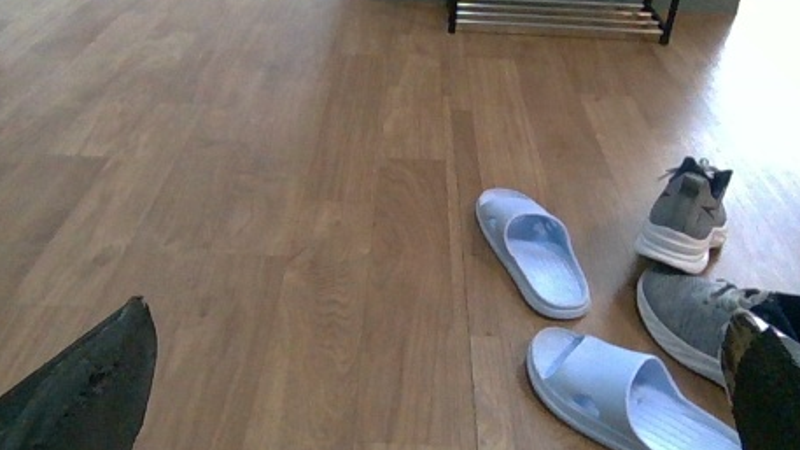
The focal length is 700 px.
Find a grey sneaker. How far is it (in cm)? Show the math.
Pixel: (683, 226)
Endpoints: (669, 262), (716, 168)
Size in pixels = √((716 − 669)² + (262 − 168)²) = 105 px
Real size ≈ 13.8 cm
Depth = focal length × real size ÷ size in pixels = 700 × 13.8 ÷ 105 = 92.0 cm
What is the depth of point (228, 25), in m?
1.649
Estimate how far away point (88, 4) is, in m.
1.778
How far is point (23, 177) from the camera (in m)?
1.070
